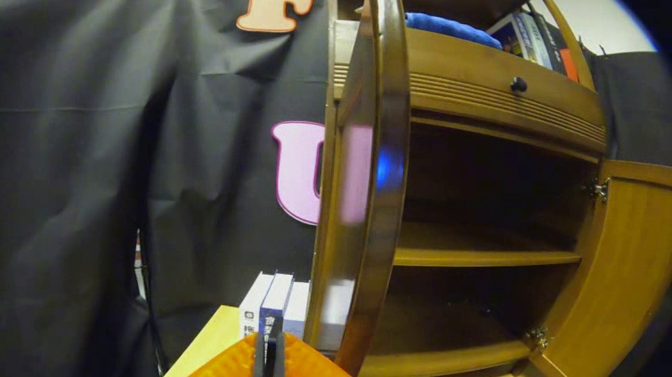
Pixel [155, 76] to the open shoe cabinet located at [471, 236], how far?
roughly 79.9 centimeters
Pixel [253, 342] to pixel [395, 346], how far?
roughly 57.7 centimeters
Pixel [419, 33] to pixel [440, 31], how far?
roughly 5.7 centimeters
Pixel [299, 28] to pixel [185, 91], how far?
roughly 38.4 centimeters
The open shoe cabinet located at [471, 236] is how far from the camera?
roughly 57.3 centimeters
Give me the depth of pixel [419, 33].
roughly 35.5 centimeters
